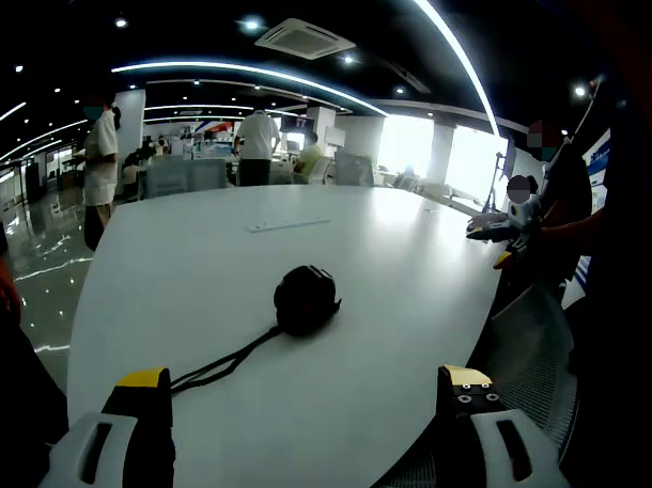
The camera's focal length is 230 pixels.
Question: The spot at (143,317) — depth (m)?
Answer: 0.256 m

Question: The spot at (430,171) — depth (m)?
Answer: 5.133 m

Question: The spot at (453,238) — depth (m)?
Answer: 0.817 m

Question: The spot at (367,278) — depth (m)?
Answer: 0.462 m

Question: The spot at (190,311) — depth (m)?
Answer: 0.297 m

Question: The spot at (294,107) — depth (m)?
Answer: 6.219 m

